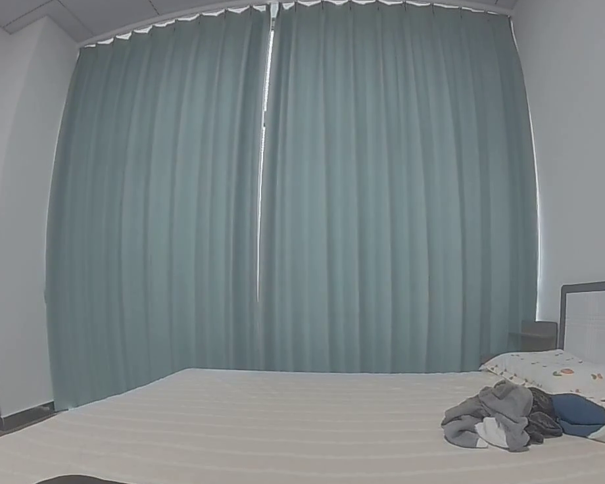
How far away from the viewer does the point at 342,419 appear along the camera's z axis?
81.5 cm

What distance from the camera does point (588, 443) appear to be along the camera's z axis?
51.5cm

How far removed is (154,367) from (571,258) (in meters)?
2.497

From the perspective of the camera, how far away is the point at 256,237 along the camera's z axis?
2.036 meters

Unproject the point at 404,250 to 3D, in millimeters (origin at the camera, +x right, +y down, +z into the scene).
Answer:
(570, 36, 1902)

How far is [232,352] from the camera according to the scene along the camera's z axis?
75.85 inches

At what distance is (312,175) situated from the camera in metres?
2.063

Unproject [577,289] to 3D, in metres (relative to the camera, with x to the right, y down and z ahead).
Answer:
(1.313, 0.146, 1.337)

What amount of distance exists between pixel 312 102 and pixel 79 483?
218.3 centimetres

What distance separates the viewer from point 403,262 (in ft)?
6.200

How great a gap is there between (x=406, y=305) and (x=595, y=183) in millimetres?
1158

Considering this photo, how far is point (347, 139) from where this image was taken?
208.5cm

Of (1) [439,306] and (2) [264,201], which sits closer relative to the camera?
(1) [439,306]

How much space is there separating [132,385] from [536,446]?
225.5 centimetres

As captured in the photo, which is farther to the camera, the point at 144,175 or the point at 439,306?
the point at 144,175

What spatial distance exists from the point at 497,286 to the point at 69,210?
2911 mm

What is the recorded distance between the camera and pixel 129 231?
2193 mm

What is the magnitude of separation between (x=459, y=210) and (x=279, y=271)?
3.628 ft

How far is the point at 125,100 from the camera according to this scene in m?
2.408

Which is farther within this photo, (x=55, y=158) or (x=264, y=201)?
(x=55, y=158)

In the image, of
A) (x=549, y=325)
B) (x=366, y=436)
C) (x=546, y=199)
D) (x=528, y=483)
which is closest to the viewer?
(x=528, y=483)

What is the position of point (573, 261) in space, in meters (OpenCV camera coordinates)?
(1.358, 0.016, 1.443)

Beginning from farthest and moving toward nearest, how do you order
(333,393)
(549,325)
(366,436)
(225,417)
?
(549,325)
(333,393)
(225,417)
(366,436)
